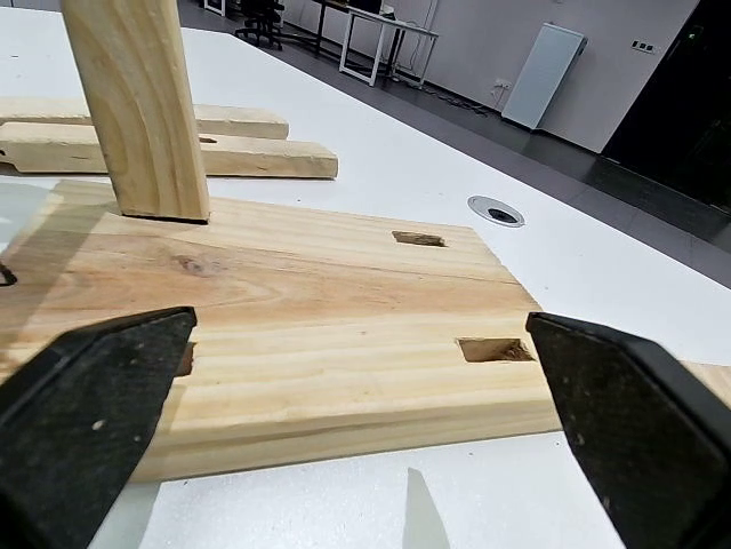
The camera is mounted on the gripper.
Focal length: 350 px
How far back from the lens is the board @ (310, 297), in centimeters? Its depth is about 14.2 cm.
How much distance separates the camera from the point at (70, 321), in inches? It's 4.3 in away.
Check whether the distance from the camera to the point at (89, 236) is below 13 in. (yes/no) Yes
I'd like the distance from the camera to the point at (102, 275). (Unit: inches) Approximately 5.0 in.
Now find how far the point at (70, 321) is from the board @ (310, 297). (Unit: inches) Just about 3.1 in.
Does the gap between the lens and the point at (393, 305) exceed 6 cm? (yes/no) Yes
